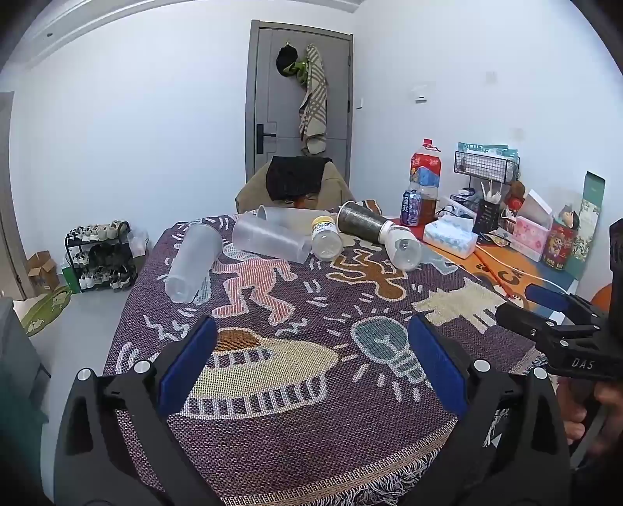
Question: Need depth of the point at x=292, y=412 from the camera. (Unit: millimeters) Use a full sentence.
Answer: The camera is separated from the point at x=292, y=412 by 198 millimeters.

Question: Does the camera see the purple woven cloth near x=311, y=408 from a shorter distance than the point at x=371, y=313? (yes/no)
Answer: Yes.

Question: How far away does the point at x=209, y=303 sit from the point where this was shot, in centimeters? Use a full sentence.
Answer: In this image, the depth of the point at x=209, y=303 is roughly 35.4 centimeters.

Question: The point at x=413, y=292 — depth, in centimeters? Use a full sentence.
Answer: Along the camera's viewing axis, the point at x=413, y=292 is 39.5 centimeters out.

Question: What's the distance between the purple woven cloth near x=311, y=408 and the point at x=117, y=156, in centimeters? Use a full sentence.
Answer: The Euclidean distance from the purple woven cloth near x=311, y=408 to the point at x=117, y=156 measures 207.3 centimeters.

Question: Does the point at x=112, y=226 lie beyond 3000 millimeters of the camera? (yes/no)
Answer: No.

